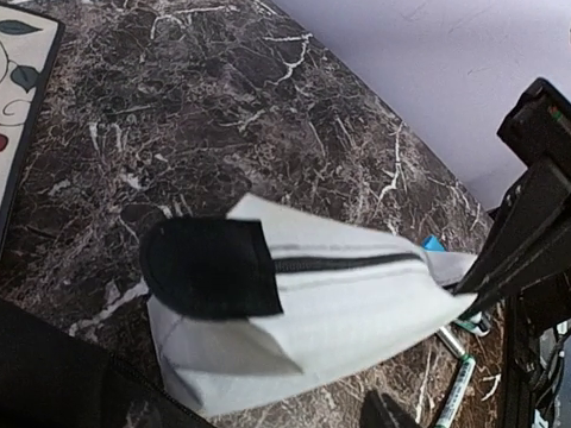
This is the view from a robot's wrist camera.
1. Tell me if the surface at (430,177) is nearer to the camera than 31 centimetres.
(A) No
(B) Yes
(A)
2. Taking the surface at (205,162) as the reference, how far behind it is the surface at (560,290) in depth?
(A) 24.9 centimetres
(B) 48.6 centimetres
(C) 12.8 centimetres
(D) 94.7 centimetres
(C)
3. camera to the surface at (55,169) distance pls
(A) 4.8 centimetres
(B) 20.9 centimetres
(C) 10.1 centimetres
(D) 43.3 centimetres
(B)
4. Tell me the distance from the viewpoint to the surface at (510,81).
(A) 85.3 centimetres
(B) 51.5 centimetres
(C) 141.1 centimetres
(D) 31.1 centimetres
(B)
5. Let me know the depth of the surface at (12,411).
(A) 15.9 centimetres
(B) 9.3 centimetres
(B)
